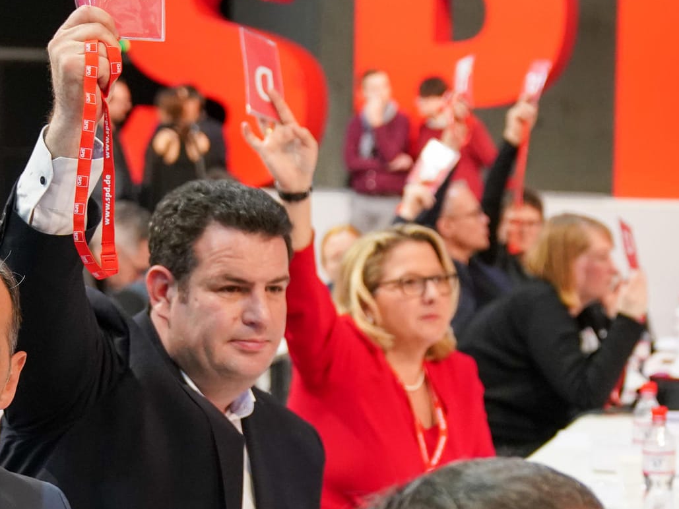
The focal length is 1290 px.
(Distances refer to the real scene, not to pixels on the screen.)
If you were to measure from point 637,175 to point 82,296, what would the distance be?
22.5 feet

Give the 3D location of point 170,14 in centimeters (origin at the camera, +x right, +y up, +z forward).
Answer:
(-121, 171, 911)

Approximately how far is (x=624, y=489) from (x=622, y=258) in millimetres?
4950

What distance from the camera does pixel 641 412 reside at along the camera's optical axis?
12.8ft

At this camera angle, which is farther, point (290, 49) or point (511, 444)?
point (290, 49)

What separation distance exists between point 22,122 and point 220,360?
524 inches

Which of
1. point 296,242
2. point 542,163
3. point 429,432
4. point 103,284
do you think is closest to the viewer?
point 296,242

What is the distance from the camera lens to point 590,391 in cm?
387

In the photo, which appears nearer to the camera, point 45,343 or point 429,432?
point 45,343

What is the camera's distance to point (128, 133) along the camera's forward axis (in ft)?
33.0

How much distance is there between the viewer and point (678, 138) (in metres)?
8.08

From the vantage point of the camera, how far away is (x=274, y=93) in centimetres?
240

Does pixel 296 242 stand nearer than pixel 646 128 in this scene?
Yes

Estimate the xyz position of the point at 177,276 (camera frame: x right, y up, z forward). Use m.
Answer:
(-0.26, -0.04, 2.03)

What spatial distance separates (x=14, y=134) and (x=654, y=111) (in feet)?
29.0

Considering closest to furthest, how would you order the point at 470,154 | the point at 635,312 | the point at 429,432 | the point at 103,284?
1. the point at 429,432
2. the point at 635,312
3. the point at 103,284
4. the point at 470,154

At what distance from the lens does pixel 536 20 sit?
8.04m

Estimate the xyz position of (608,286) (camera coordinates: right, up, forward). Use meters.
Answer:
(0.91, -0.11, 4.44)

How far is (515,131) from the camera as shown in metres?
5.10

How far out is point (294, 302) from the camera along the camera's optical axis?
9.03ft

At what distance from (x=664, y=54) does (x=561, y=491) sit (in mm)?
7248

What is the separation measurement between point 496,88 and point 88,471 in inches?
255

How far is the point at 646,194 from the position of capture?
8264 mm
